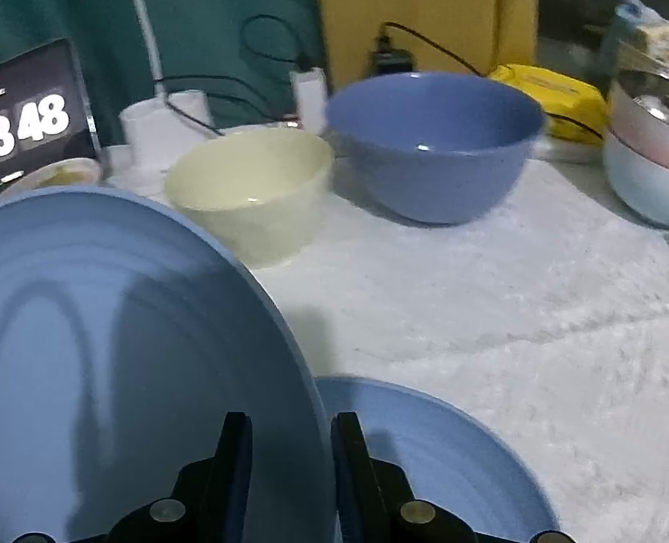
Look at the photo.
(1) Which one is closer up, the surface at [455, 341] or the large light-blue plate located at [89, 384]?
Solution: In the comparison between the surface at [455, 341] and the large light-blue plate located at [89, 384], the closer to the camera is the large light-blue plate located at [89, 384].
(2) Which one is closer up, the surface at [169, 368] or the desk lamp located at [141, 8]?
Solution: In the comparison between the surface at [169, 368] and the desk lamp located at [141, 8], the closer to the camera is the surface at [169, 368].
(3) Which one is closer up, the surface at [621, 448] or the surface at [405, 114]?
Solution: In the comparison between the surface at [621, 448] and the surface at [405, 114], the closer to the camera is the surface at [621, 448].
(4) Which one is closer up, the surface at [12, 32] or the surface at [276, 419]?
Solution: In the comparison between the surface at [12, 32] and the surface at [276, 419], the closer to the camera is the surface at [276, 419].
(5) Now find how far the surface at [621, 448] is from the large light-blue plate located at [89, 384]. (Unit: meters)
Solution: distance from the large light-blue plate located at [89, 384] to the surface at [621, 448] is roughly 0.249 meters
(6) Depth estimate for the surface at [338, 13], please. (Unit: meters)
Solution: The z-distance from the camera to the surface at [338, 13] is 0.407 meters.
